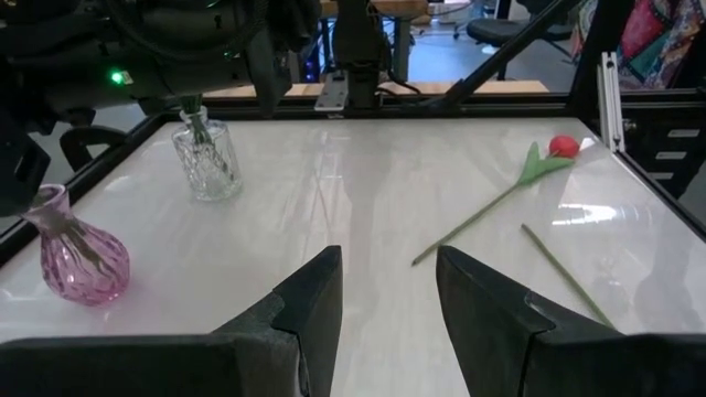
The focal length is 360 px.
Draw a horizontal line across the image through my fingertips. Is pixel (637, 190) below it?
No.
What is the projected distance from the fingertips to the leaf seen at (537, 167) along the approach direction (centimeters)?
35.8 cm more.
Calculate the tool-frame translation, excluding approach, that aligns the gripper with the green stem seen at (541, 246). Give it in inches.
It's 6.9 in right and 4.3 in down in the gripper's frame.
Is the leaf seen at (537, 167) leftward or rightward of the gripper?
Right, I think.
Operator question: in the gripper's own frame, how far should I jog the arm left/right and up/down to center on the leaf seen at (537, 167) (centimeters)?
The sideways and vertical offset from the gripper's axis to the leaf seen at (537, 167) is 22.6 cm right and 6.0 cm down.
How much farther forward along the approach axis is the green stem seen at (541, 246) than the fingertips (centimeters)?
Around 22.8 cm to go.
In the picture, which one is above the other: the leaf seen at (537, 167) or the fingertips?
In the picture, the leaf seen at (537, 167) is above the fingertips.
